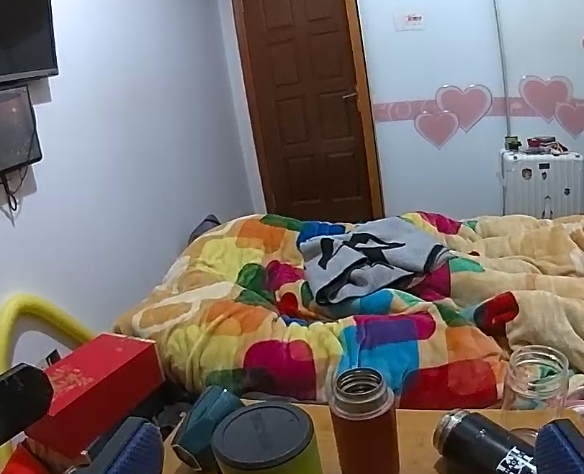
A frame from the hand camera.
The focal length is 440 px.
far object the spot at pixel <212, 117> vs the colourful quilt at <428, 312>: The spot at pixel <212, 117>.
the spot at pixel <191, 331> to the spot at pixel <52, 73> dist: 125.7 centimeters.
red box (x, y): <96, 398>
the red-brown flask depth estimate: 35.8 centimeters.
